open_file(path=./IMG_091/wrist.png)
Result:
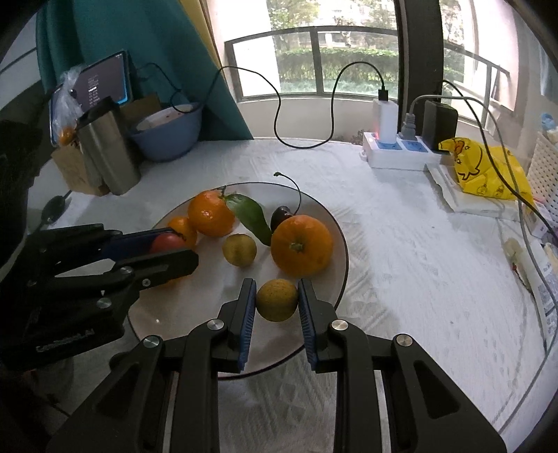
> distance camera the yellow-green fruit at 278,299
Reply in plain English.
The yellow-green fruit at 278,299 sits about 0.106 meters away.
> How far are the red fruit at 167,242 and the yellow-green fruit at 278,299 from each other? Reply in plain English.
The distance is about 0.081 meters.
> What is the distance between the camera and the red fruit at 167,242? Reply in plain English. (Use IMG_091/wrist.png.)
Roughly 0.130 meters from the viewpoint.
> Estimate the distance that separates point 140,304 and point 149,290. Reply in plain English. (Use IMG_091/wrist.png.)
They're about 0.017 meters apart.
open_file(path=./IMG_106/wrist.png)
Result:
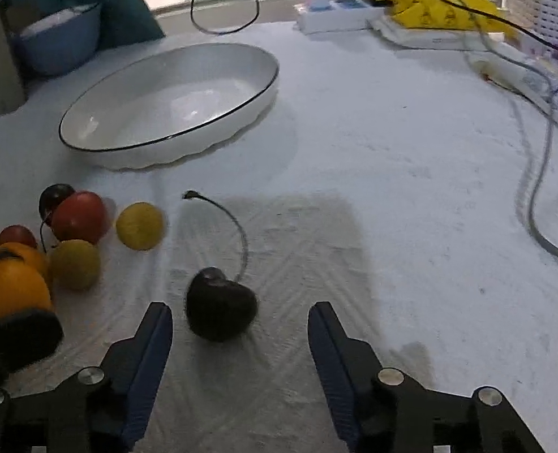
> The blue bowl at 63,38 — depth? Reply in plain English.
Estimated at 0.353 meters.
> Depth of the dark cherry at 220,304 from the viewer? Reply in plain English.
0.120 meters.
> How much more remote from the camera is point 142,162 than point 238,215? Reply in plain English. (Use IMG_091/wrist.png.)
About 0.214 meters further away.
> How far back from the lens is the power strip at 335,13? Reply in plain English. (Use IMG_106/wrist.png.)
Estimated at 0.354 meters.
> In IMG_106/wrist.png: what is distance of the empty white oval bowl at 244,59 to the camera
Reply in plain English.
It's roughly 0.268 meters from the lens.
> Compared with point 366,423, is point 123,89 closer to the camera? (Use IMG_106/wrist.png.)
nope
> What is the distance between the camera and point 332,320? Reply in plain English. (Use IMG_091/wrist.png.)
Roughly 0.082 meters.
